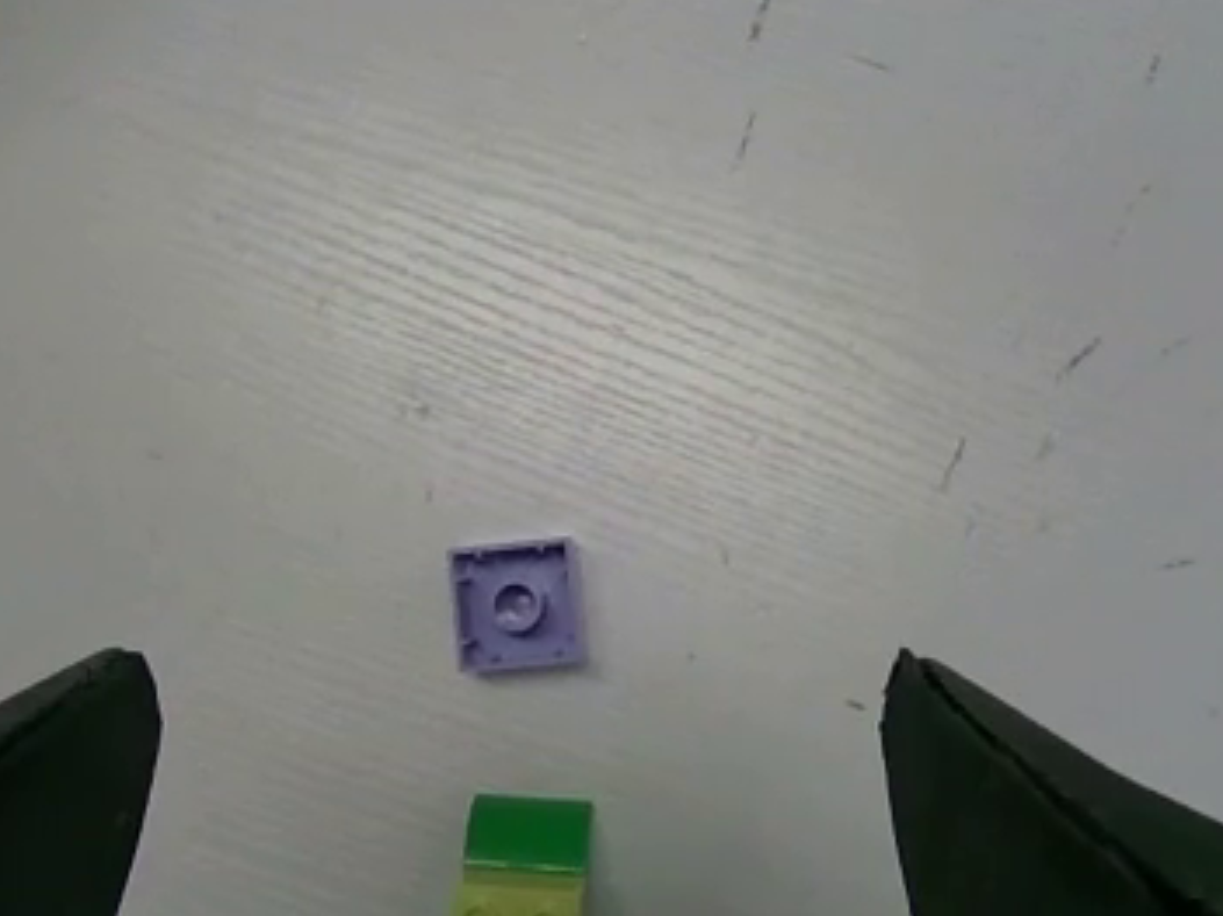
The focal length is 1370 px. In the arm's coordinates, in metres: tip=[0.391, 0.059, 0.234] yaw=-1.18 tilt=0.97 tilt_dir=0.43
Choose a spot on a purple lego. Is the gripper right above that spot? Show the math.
Purple lego: pixel (517, 614)
Going straight down, the gripper lands at: (605, 657)
Gap right in the picture: about -0.023 m
Gap up in the picture: about 0.010 m
Picture right, in the arm's axes = (cos(yaw), sin(yaw)) = (cos(-1.18), sin(-1.18)) = (0.381, -0.925)
Picture up, in the arm's axes = (-sin(yaw), cos(yaw)) = (0.925, 0.381)
Move = gap right * picture right + gap up * picture up = -0.023 * (0.381, -0.925) + 0.010 * (0.925, 0.381) = (0.000, 0.025) m
Target = tip + move = (0.391, 0.059) + (0.000, 0.025) = (0.391, 0.084) m
Length of the move = sqrt(0.000^2 + 0.025^2) = 0.025 m
Lined up (within 0.02 m)? 0.025 >= 0.02, so no
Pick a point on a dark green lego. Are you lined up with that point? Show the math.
Dark green lego: pixel (517, 834)
Going straight down, the gripper lands at: (605, 657)
Gap right in the picture: about -0.023 m
Gap up in the picture: about -0.046 m
Picture right, in the arm's axes = (cos(yaw), sin(yaw)) = (cos(-1.18), sin(-1.18)) = (0.381, -0.925)
Picture up, in the arm's axes = (-sin(yaw), cos(yaw)) = (0.925, 0.381)
Move = gap right * picture right + gap up * picture up = -0.023 * (0.381, -0.925) + (-0.046) * (0.925, 0.381) = (-0.051, 0.004) m
Target = tip + move = (0.391, 0.059) + (-0.051, 0.004) = (0.340, 0.063) m
Length of the move = sqrt((-0.051)^2 + 0.004^2) = 0.051 m
Lined up (within 0.02 m)? 0.051 >= 0.02, so no
